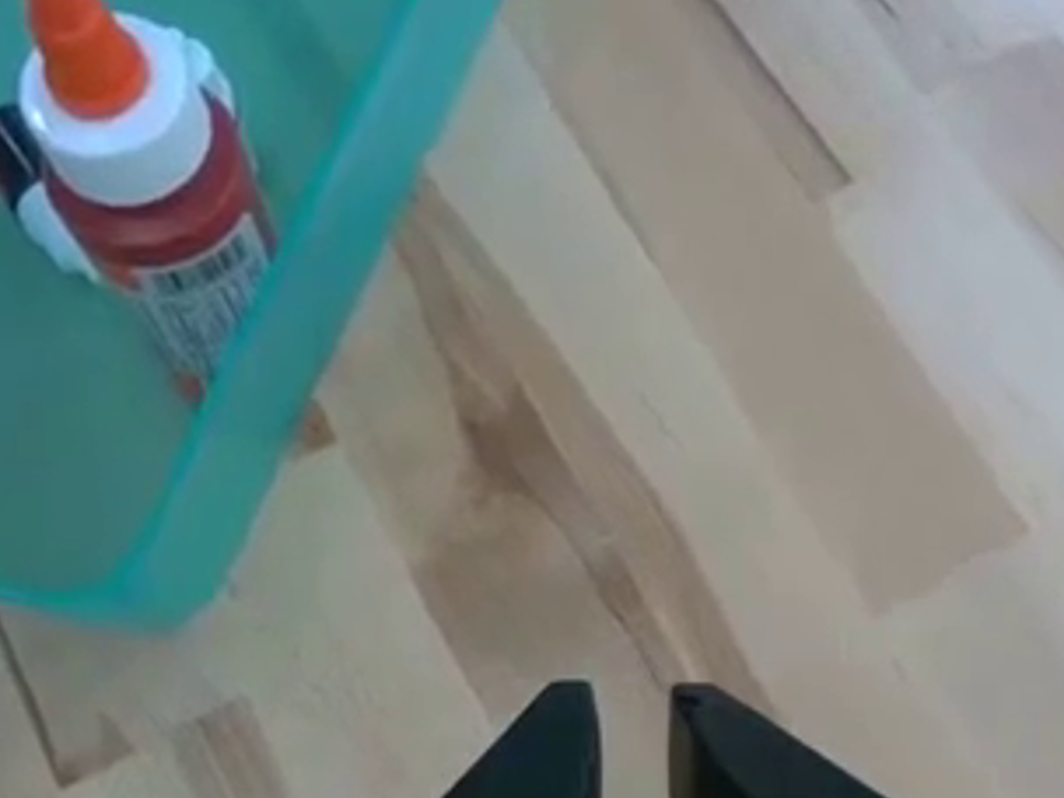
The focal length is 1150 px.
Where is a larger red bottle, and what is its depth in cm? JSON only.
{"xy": [155, 194], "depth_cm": 18.4}
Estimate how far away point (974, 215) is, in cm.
28.7
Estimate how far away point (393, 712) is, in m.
0.25
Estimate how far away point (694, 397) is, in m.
0.27
